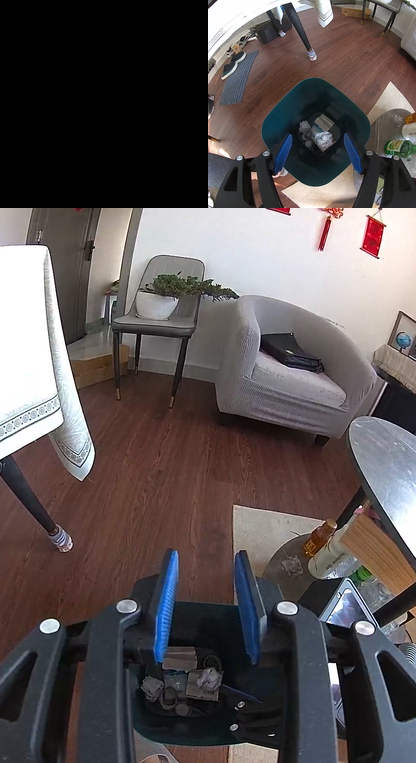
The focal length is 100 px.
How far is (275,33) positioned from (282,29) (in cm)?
8.9

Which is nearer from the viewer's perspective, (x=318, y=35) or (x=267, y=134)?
(x=267, y=134)

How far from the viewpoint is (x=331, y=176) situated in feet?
0.577

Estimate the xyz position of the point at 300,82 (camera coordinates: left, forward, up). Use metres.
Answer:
(0.029, 0.246, 0.055)

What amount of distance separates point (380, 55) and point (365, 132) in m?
0.762

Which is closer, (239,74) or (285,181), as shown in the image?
(285,181)

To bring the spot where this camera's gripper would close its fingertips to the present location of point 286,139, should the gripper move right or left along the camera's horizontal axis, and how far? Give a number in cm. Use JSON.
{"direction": "left", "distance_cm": 3.6}

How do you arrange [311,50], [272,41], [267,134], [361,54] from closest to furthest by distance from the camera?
[267,134] < [311,50] < [361,54] < [272,41]

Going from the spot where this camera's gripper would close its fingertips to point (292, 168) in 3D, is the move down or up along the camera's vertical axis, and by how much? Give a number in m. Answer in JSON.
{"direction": "down", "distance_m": 0.117}

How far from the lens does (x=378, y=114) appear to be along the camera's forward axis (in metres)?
0.458

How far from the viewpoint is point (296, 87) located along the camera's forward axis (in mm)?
249

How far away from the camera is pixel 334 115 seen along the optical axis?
1.358 feet

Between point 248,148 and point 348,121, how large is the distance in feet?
1.988

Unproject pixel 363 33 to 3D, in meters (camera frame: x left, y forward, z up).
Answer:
(-0.524, 0.717, 0.745)

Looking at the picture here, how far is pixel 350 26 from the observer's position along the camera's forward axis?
0.771m

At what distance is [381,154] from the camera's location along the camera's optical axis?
0.283m

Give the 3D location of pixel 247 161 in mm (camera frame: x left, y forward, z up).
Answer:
(59, 63, -50)

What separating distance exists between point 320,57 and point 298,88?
481 mm

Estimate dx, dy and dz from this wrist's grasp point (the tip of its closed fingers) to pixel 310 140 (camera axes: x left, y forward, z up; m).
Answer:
(0.017, 0.322, -0.131)

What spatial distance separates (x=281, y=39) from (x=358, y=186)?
47.49 inches

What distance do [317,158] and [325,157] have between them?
35mm

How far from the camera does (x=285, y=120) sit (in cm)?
32.4

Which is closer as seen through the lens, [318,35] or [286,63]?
[286,63]

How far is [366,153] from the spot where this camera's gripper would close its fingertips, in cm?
7.1

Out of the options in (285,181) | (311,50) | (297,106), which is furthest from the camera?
(311,50)

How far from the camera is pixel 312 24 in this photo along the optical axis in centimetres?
83.1

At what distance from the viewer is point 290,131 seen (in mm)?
413
